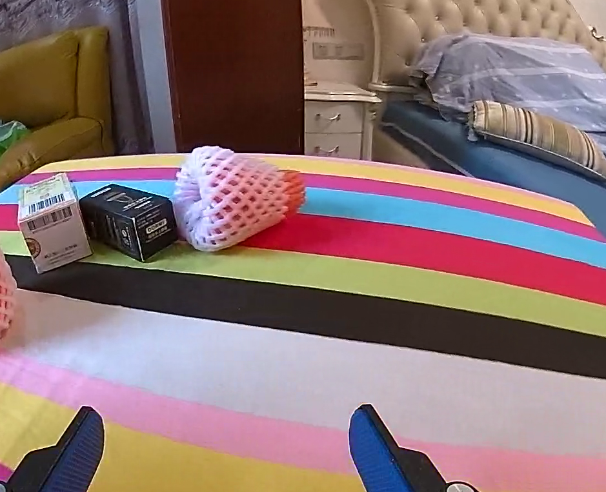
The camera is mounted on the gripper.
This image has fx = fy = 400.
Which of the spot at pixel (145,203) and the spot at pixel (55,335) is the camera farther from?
The spot at pixel (145,203)
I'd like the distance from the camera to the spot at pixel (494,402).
18.6 cm
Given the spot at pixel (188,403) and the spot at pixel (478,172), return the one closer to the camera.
The spot at pixel (188,403)
